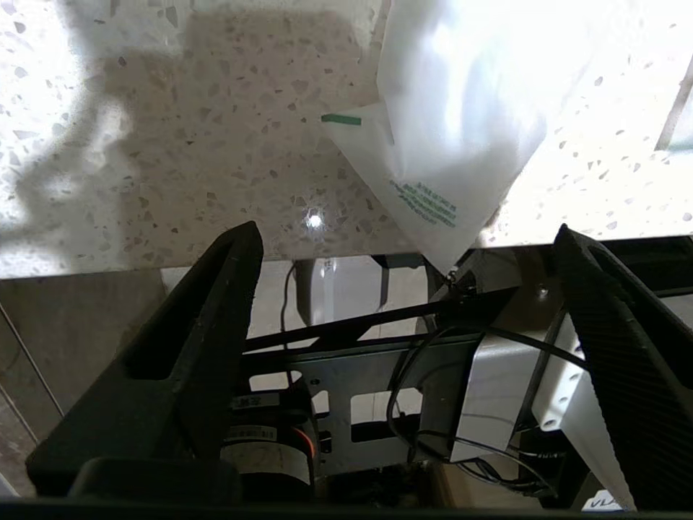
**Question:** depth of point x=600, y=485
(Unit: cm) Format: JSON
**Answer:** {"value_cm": 37.9}

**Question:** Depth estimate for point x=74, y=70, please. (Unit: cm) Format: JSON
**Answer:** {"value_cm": 12.3}

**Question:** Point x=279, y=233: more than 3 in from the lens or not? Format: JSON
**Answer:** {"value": true}

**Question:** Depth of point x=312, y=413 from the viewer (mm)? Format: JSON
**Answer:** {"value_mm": 329}

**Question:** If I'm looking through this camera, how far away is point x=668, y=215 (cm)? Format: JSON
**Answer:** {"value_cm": 17.7}

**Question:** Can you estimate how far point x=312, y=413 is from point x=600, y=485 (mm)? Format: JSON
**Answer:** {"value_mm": 255}

